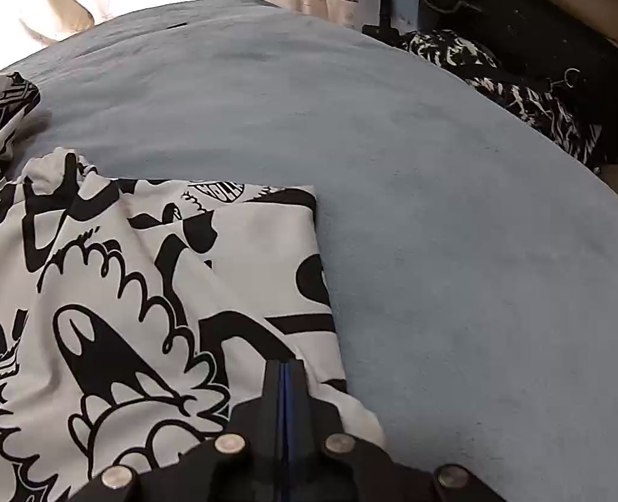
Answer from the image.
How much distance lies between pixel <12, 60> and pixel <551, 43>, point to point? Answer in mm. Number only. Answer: 1333
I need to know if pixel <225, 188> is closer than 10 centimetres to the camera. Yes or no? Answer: no
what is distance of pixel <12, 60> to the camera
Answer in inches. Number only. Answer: 27.7
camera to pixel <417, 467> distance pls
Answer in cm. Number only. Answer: 9.9
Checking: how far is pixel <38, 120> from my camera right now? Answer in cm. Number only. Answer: 32.3
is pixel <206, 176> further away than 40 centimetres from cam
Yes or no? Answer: no
